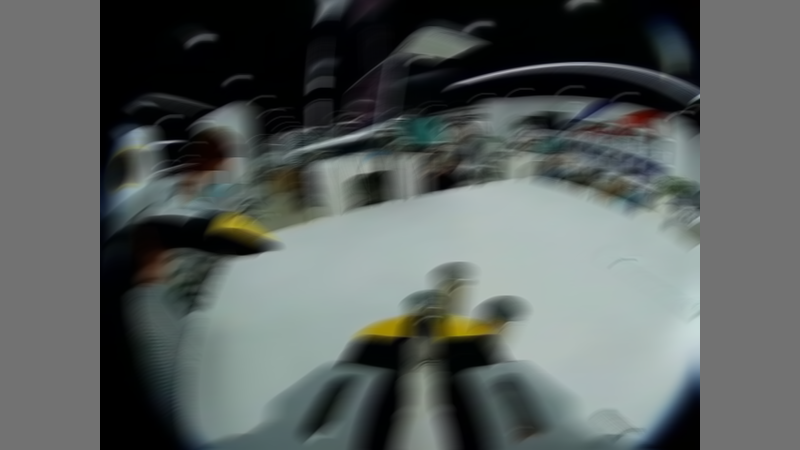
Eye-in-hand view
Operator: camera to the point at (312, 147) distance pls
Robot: 38.7 centimeters
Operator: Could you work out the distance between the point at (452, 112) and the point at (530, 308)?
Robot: 638.2 centimeters
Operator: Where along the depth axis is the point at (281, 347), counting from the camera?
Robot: 12.3 centimeters
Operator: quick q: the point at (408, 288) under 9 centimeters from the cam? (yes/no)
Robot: No
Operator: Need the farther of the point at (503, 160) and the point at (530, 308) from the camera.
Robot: The point at (503, 160)
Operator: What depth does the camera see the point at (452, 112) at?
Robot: 526.0 centimeters
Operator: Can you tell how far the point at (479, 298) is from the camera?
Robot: 18.0 centimeters
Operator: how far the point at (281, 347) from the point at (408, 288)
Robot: 14.3 centimeters
